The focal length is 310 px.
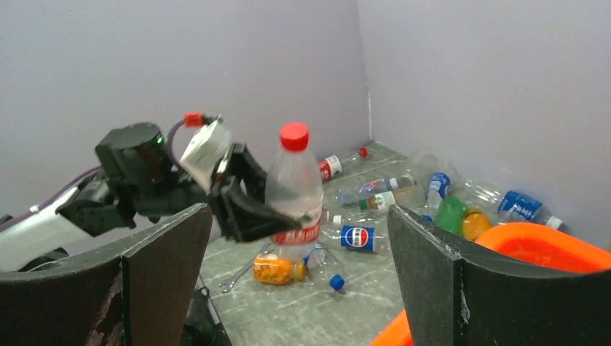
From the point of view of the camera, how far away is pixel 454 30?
2.267 ft

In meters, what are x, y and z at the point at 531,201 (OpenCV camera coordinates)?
(0.494, 0.067, 0.695)

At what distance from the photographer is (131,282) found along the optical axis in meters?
0.084

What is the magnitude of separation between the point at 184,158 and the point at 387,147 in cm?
85.2

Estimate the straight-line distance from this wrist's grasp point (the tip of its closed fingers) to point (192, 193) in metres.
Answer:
0.255

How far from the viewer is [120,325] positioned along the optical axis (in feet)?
0.260

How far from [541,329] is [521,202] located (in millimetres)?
775

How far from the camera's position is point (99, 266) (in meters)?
0.074

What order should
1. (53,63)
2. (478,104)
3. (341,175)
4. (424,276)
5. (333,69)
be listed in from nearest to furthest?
(424,276), (53,63), (478,104), (333,69), (341,175)

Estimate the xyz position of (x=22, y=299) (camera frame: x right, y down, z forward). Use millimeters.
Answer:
(-49, 22, 53)

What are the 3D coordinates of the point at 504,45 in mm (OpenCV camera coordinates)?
(385, -252, 616)

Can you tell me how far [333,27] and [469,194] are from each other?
0.586 metres

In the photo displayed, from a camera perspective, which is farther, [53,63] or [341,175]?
[341,175]

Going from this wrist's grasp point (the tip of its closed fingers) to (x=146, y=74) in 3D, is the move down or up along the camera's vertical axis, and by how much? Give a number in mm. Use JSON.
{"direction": "up", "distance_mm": 226}

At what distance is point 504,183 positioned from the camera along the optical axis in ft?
2.495

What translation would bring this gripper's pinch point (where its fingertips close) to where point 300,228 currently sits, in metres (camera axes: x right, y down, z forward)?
(-0.009, 0.054, 0.256)

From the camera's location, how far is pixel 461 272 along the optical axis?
0.253 ft

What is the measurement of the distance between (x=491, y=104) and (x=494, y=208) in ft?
0.812

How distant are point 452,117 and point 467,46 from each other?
0.602 feet

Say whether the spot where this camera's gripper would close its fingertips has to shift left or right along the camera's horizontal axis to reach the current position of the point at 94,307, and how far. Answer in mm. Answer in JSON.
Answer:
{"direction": "left", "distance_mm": 43}

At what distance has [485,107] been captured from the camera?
0.713 metres

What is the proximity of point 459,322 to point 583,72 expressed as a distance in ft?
2.154

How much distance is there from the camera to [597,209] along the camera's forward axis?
1.996 ft

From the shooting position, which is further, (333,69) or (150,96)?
(333,69)

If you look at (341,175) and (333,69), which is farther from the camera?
(341,175)

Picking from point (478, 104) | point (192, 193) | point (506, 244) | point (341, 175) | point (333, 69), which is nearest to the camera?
point (506, 244)

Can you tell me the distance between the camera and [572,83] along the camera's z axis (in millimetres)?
550
